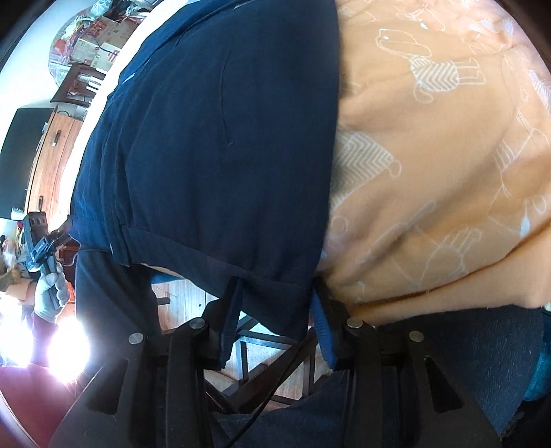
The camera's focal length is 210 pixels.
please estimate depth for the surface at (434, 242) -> 2.8 inches.
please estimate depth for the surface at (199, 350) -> 2.6 inches.
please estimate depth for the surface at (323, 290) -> 4.0 inches.
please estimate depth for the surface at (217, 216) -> 5.0 inches.
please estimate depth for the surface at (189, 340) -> 2.6 inches.
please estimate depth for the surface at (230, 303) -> 3.7 inches.
